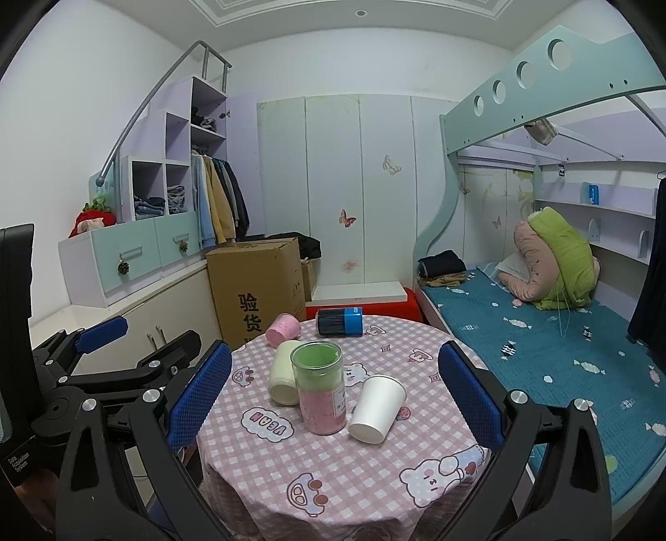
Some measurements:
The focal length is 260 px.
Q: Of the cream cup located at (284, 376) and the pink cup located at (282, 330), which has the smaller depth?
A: The cream cup
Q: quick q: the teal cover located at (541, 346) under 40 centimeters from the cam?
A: Nope
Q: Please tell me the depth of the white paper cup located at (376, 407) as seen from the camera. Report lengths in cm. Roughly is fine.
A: 31 centimeters
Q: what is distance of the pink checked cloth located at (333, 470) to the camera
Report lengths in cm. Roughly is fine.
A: 26 centimeters
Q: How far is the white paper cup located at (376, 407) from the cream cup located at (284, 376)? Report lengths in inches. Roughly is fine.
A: 6 inches
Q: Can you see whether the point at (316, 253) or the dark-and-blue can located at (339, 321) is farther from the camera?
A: The point at (316, 253)
